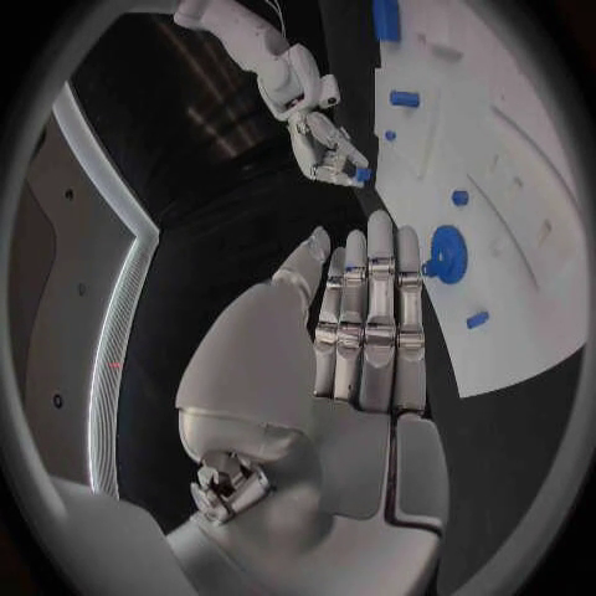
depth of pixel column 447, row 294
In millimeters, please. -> ~167 millimeters.
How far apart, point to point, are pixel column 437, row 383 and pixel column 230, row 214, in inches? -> ~48.6 inches.
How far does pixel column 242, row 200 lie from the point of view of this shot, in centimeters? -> ~107.7 centimeters.
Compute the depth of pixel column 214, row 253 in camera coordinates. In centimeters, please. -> ~93.1 centimeters.
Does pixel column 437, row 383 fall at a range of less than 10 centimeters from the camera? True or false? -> False.
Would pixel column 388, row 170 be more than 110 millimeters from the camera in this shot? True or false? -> True.
